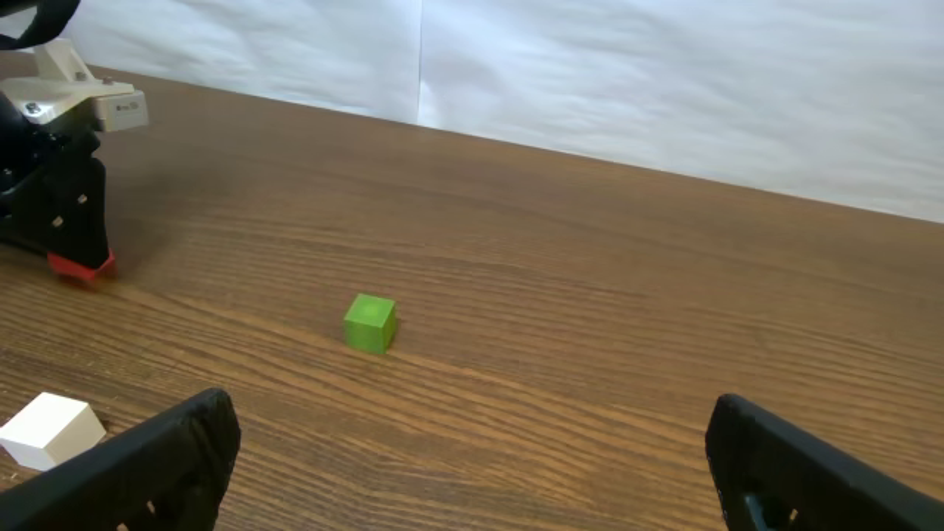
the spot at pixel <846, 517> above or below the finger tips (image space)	Below.
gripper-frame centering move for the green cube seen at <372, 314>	Left by 2.7 inches and down by 4.1 inches.
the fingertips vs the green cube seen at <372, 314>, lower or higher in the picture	Lower.
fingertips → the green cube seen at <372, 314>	9.1 inches.
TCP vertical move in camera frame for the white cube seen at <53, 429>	Down.
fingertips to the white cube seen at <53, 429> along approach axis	3.5 inches.
